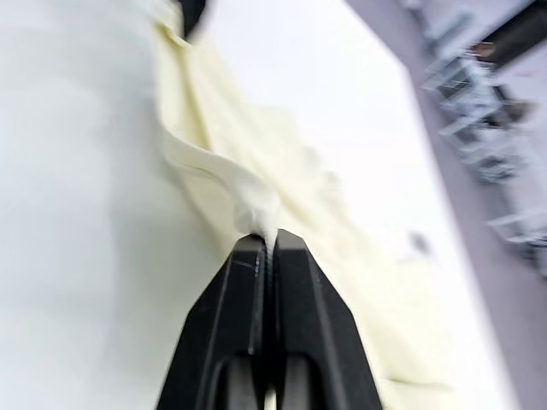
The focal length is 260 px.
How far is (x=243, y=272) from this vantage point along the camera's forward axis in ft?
0.224

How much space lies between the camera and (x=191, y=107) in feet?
0.678

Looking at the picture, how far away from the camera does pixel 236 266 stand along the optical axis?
0.069m

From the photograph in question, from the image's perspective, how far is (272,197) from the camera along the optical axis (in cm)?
9.3

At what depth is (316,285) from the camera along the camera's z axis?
2.62 inches

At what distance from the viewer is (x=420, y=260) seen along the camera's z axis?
383 mm
